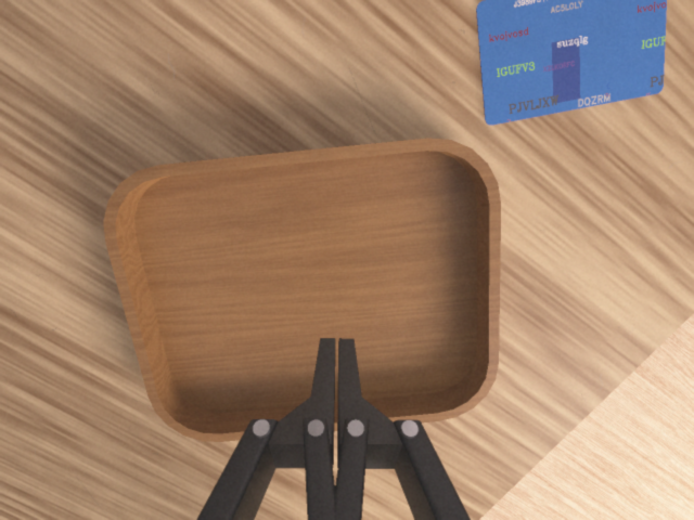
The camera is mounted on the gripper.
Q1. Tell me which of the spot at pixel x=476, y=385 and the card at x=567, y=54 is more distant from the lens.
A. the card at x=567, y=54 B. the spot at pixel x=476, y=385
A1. B

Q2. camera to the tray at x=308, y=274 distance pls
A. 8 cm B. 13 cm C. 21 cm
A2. C

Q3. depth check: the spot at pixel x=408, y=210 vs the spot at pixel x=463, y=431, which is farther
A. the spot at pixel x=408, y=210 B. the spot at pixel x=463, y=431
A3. B

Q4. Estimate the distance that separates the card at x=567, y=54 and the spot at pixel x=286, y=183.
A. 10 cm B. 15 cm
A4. B

